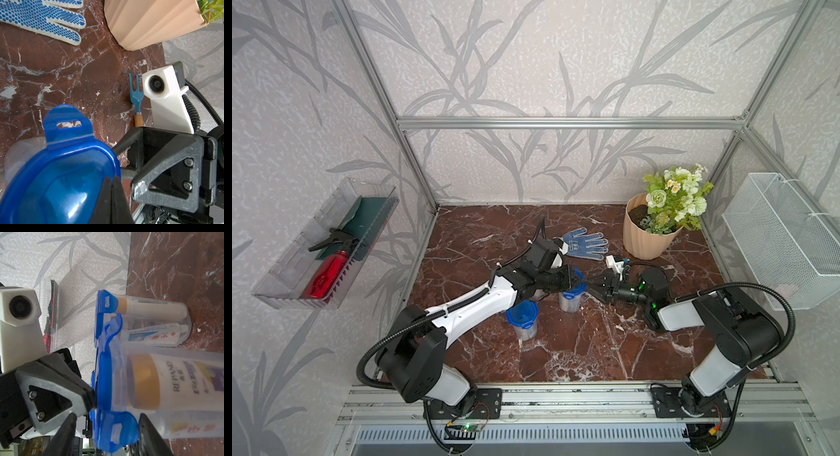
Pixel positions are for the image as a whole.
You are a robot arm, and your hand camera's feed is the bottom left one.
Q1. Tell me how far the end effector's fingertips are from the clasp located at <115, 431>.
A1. Approximately 0.010 meters

